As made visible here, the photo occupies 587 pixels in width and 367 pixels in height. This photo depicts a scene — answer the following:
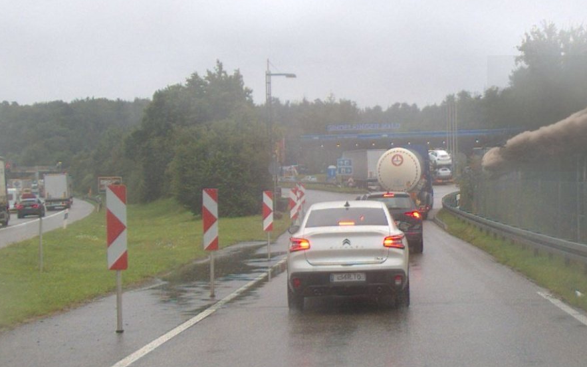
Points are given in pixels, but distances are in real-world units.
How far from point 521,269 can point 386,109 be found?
27.7 metres

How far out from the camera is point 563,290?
1728 cm

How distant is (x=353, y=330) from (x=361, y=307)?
0.31 metres

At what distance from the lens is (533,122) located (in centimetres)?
3345

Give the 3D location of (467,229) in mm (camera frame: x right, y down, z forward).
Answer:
(6360, 1577, 38898)

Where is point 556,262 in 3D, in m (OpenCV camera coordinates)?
(5.47, 1.56, 21.95)

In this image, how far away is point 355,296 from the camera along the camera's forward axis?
14.3m

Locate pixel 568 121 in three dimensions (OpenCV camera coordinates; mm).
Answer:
(8672, -1876, 33357)

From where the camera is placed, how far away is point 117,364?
10681 millimetres

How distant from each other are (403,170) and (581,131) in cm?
1674

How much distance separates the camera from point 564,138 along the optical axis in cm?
3342

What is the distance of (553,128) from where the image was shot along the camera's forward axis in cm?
3340

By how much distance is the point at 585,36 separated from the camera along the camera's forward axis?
54.2 m

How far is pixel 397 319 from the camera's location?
1426 cm

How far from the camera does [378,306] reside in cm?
1449
